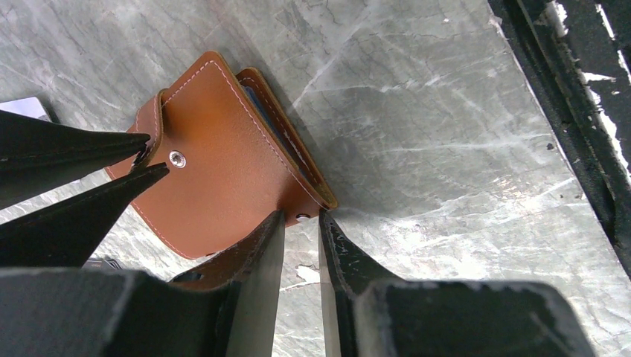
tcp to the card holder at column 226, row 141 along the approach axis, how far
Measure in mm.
20 mm

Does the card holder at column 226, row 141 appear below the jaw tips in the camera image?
no

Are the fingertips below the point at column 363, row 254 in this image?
no

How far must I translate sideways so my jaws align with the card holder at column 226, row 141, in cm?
3 cm left

